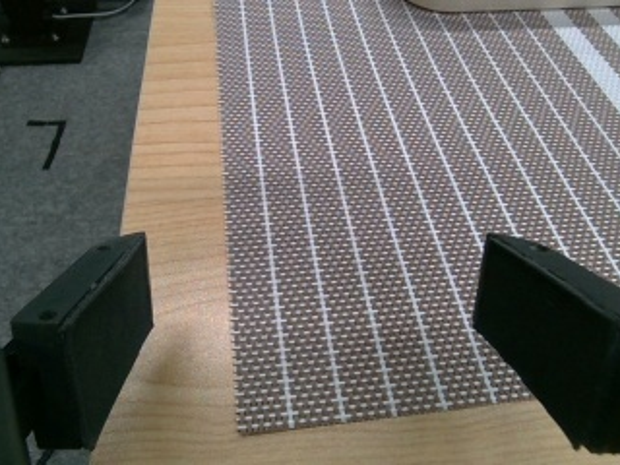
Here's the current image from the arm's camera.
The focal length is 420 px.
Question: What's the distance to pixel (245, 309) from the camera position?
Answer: 12 cm

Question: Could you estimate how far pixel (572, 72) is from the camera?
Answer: 18 cm

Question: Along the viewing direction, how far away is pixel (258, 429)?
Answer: 10 cm

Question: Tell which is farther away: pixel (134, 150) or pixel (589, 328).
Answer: pixel (134, 150)

